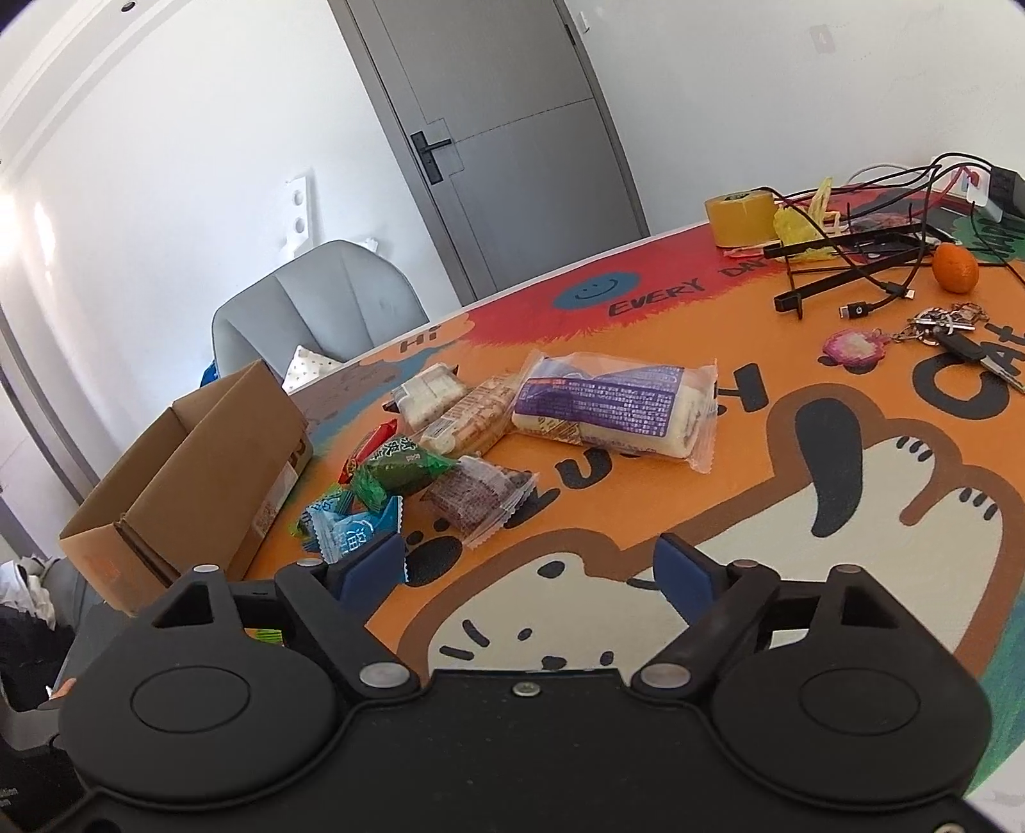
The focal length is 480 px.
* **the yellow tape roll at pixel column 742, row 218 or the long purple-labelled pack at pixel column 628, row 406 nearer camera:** long purple-labelled pack
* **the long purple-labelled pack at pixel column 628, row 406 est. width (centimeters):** 4.7
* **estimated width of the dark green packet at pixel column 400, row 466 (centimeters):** 3.2
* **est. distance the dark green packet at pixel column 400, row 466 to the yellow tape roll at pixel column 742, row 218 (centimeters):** 41.3
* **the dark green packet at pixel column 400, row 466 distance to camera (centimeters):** 24.9
